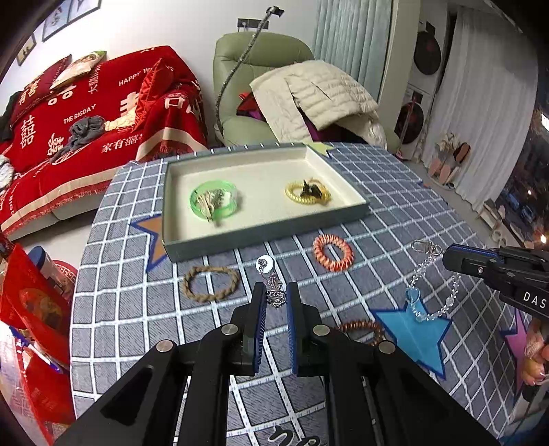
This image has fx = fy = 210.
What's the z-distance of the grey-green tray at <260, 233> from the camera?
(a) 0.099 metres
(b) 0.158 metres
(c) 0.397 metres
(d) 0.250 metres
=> d
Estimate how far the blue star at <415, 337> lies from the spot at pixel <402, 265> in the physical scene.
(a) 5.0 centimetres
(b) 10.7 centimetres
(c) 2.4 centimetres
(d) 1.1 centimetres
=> b
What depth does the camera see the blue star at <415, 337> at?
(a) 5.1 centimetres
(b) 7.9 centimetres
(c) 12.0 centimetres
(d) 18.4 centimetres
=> d
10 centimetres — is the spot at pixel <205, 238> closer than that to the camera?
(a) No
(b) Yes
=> a
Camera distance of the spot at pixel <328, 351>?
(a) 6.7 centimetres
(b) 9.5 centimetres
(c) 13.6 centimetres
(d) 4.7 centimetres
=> a
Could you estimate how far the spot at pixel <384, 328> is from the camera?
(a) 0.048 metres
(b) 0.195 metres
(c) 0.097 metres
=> b
